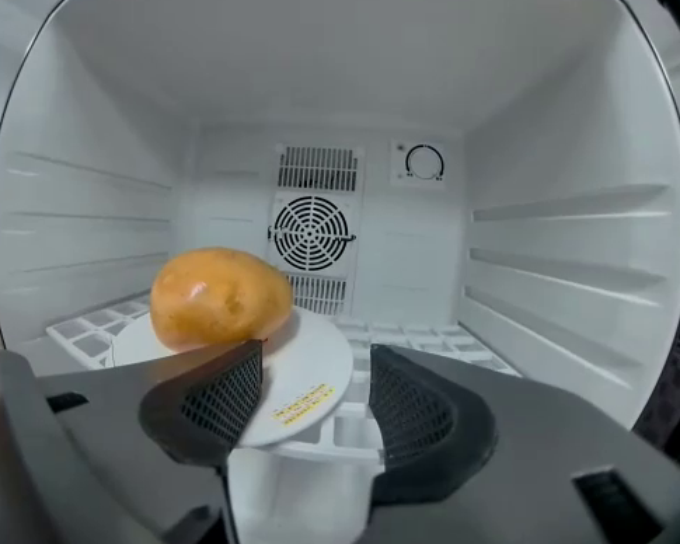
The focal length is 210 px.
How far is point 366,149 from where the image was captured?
0.715 feet

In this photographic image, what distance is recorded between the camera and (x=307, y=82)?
139mm

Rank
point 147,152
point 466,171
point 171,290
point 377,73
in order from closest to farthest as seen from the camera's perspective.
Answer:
point 171,290 < point 377,73 < point 147,152 < point 466,171

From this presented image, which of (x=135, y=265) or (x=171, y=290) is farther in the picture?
(x=135, y=265)

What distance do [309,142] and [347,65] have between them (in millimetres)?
107

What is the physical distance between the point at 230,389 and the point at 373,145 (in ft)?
0.830

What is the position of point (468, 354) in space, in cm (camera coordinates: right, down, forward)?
(11.2, 7.3, 17.0)

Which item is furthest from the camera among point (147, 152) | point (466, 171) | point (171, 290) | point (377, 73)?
point (466, 171)

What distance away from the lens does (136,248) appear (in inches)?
6.49

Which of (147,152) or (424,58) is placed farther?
(147,152)

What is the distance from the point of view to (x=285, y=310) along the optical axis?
0.113 meters

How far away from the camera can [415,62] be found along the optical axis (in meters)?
0.109

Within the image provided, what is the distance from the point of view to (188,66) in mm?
98

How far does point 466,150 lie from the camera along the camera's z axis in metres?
0.208

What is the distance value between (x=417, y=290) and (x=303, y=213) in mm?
159

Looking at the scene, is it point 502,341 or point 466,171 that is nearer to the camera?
point 502,341

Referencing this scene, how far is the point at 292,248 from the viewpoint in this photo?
0.232 m

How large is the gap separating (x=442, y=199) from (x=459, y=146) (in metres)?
0.069

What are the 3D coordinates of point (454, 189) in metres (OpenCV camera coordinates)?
(0.137, -0.092, 0.225)

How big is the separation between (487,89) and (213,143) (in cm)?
30.1

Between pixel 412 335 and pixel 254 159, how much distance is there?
10.44 inches

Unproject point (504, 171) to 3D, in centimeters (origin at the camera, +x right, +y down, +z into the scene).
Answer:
(15.5, -8.7, 16.0)

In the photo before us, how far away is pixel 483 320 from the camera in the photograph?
193 mm
